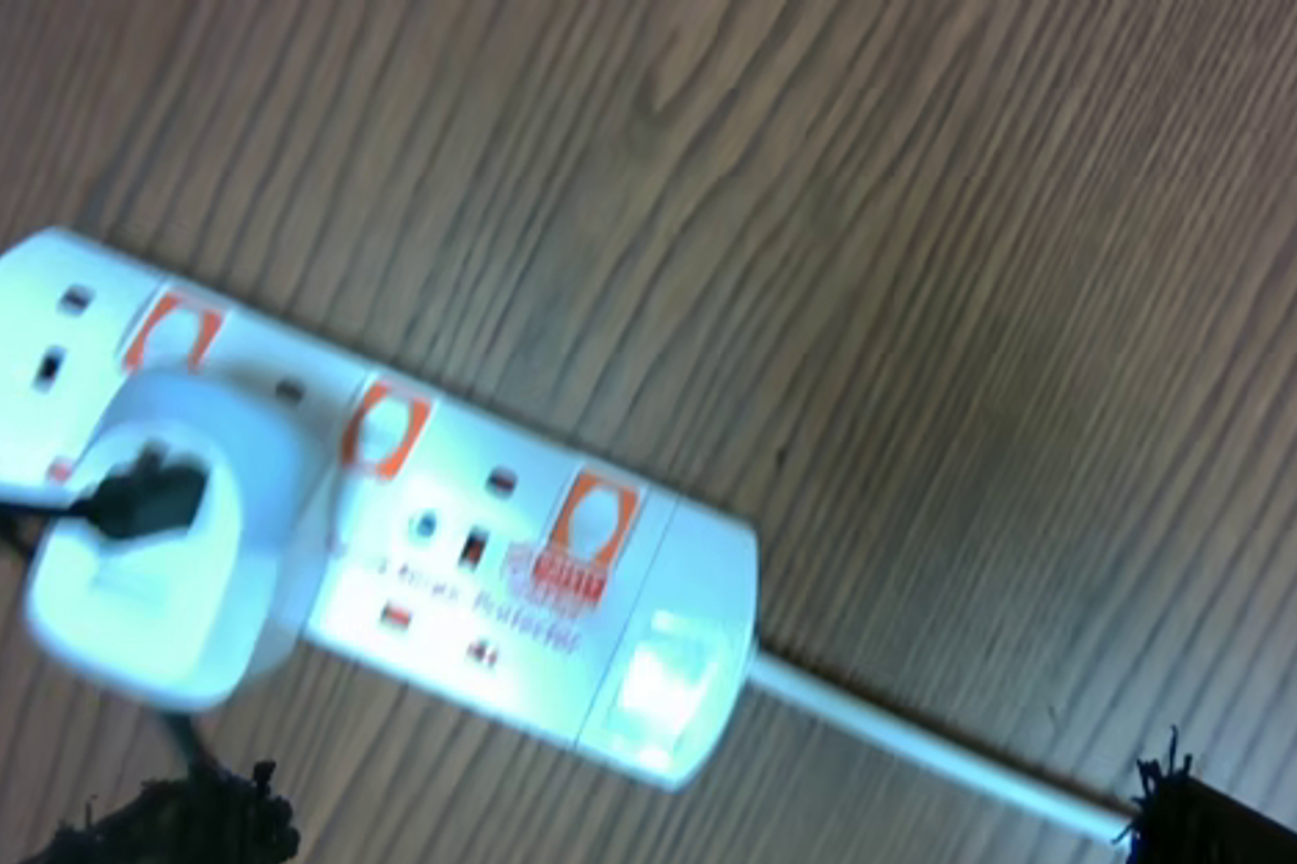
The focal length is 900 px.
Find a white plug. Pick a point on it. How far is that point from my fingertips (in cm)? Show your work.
Where the fingertips would meet: at (708, 820), depth ~ 9.5 cm
White plug: at (169, 611), depth ~ 18.1 cm
Ahead = object depth - fingertip depth = 18.1 - 9.5 = 8.6 cm
Right of the fingertips ~ -11.0 cm
Down from the fingertips ~ -1.1 cm
Distance = sqrt(ahead**2 + right**2 + down**2) = sqrt(8.6**2 + (-11.0)**2 + (-1.1)**2) = 14.0 cm
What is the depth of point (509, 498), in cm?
21.2
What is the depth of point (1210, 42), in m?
0.227
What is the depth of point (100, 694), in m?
0.241
